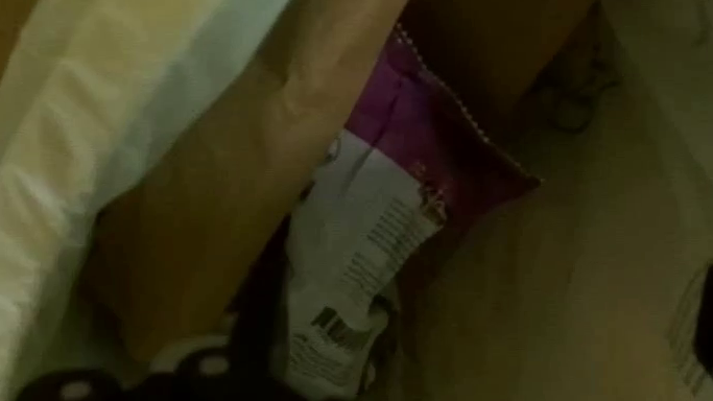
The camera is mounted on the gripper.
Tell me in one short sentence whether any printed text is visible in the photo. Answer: Yes, there are lines of small printed text in view.
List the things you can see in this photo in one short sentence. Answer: There is a purple and white printed packet, some brown paper-like material, a pale shiny sheet of material, and dark shapes along the bottom edge.
Need to know the nearer one: pixel <548, 28> or the brown sheet located at <215, 214>. Reply in plain English. Answer: The brown sheet located at <215, 214> is closer to the camera.
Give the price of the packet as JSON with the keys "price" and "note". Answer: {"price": null, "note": "The price can't be told from the photo."}
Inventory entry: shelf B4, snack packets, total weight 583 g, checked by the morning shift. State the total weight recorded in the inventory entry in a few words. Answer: 583 g
Pixel <621, 59> — depth in centimeters? Reply in plain English. Answer: It's 25.6 centimetres away.
